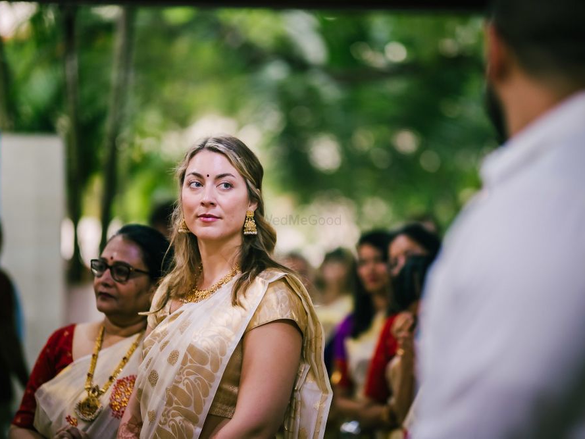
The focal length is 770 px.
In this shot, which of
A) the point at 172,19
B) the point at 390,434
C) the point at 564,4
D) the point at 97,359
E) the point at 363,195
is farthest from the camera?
the point at 363,195

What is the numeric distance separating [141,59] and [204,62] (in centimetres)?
121

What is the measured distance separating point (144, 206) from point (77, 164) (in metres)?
3.28

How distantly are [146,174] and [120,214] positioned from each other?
0.84 metres

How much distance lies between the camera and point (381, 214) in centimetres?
1555

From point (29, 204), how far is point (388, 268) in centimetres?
283

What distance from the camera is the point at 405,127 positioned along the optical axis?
13.7 m

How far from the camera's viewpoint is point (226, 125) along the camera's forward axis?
1398cm

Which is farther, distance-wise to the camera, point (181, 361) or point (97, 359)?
point (97, 359)

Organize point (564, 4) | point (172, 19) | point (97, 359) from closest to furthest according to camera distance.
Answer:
1. point (564, 4)
2. point (97, 359)
3. point (172, 19)

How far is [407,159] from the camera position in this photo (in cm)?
1422

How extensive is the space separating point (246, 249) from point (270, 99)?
10.5 meters

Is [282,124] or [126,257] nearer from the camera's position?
[126,257]

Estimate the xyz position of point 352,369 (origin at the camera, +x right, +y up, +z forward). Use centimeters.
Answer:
(40, -100, 513)

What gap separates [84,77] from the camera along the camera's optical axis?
35.9ft

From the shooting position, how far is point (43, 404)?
315 centimetres

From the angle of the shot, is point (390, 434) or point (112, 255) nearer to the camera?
point (112, 255)

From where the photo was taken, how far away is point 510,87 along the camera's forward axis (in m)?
1.53

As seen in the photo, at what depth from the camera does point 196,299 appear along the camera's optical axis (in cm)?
288

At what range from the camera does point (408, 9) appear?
15.6 feet

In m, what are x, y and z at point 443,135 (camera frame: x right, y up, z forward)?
(2.61, 1.45, 13.32)

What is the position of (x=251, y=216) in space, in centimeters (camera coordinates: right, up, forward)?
(-15, 1, 292)

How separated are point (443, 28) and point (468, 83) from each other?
1.35m
